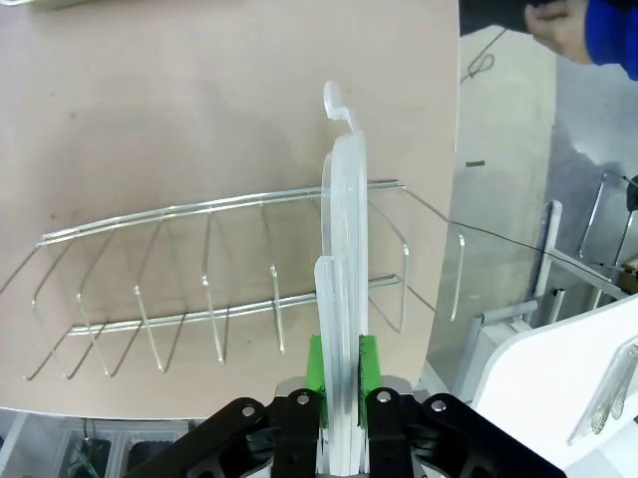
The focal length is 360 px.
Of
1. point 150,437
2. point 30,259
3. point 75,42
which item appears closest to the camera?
point 75,42

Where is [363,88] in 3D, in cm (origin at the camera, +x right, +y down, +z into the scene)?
(3.4, -12.0, 25.3)

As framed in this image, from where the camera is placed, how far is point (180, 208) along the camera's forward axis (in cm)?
25.7

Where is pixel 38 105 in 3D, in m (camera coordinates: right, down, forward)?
(-0.214, -0.109, 0.201)

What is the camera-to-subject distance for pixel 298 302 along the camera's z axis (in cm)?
30.5

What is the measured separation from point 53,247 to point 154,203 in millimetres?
101

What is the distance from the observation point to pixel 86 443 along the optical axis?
1.124 meters

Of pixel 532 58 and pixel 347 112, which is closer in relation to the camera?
pixel 347 112

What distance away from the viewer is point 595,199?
1.498m

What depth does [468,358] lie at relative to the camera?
1691 mm

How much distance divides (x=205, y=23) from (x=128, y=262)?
7.54 inches

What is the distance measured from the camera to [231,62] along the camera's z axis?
0.744ft

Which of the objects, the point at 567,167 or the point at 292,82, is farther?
the point at 567,167

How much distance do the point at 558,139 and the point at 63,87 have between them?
1.727 meters

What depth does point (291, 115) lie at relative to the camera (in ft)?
0.820

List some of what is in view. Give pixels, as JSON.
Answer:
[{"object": "wire rack", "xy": [220, 289]}]

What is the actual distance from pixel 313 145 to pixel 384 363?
227 mm

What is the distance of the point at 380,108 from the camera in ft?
0.857
